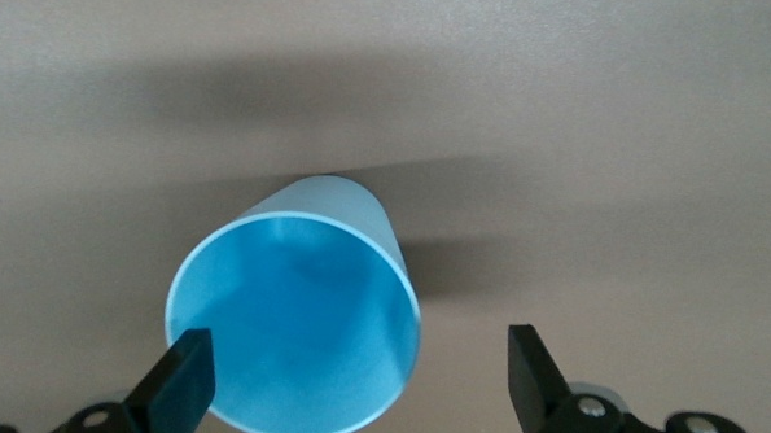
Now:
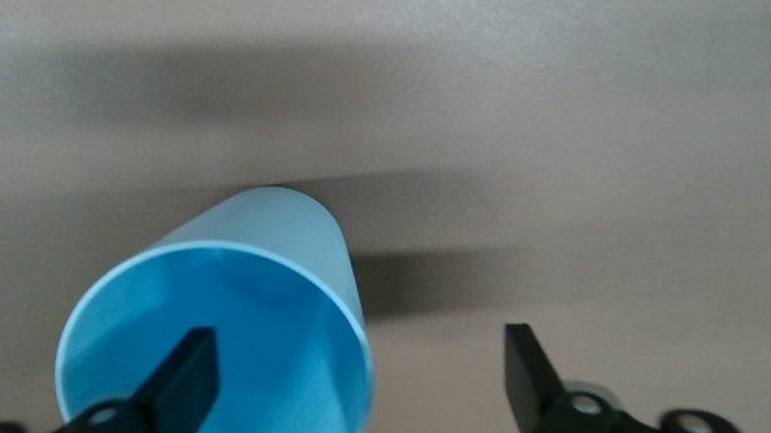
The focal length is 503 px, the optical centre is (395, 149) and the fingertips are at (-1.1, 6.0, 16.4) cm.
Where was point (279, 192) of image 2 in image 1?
[331, 180]
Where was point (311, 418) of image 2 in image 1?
[367, 367]
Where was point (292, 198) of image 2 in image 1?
[343, 186]
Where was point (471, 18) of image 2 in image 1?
[496, 21]
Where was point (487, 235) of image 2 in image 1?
[517, 215]
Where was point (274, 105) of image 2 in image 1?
[324, 104]
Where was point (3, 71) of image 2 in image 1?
[98, 83]
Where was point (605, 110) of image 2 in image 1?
[623, 99]
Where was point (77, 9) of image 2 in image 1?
[157, 27]
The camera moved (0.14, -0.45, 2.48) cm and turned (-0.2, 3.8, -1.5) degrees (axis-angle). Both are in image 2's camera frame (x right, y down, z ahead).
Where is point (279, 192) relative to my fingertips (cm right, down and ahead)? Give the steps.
Match in image 1: (331, 180)
Lens distortion: small
Corrected for the turn = (331, 180) rotated by (0.2, -3.8, 1.5) degrees = (296, 176)
Disparity in x = 296 - 279 = 17 px
Pixels from centre = 296 - 395 = -99 px
Depth = (focal length * move right - pixels from centre * move ahead) / disparity = (503 * 0.14 - (-99) * 2.48) / 17 = (70.42 - (-245.52)) / 17 = 315.94 / 17 = 18.6 cm
Right of the camera = (x - centre x) * depth / focal length = (279 - 395) * 18.6 / 503 = -4.3 cm
Down from the camera = (y - centre y) * depth / focal length = (192 - 149) * 18.6 / 503 = 1.6 cm
Offset = (right, down, depth) - fingertips = (-4.3, 1.6, 18.6) - (-1.1, 6.0, 16.4) = (-3.2, -4.4, 2.2) cm
Between the fingers? no
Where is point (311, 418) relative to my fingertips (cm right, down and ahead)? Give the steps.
Match in image 1: (367, 367)
Lens distortion: small
Corrected for the turn = (367, 367) rotated by (0.2, -3.8, 1.5) degrees = (328, 365)
Disparity in y = 365 - 418 = -53 px
Pixels from centre = 365 - 149 = 216 px
Depth = (focal length * move down - pixels from centre * move ahead) / disparity = (503 * (-0.45) - 216 * 2.48) / (-53) = (-226.35 - 535.68) / (-53) = -762.03 / (-53) = 14.4 cm
Right of the camera = (x - centre x) * depth / focal length = (311 - 395) * 14.4 / 503 = -2.4 cm
Down from the camera = (y - centre y) * depth / focal length = (418 - 149) * 14.4 / 503 = 7.7 cm
Offset = (right, down, depth) - fingertips = (-2.4, 7.7, 14.4) - (-1.1, 6.0, 16.4) = (-1.3, 1.7, -2.0) cm
Between the fingers? maybe
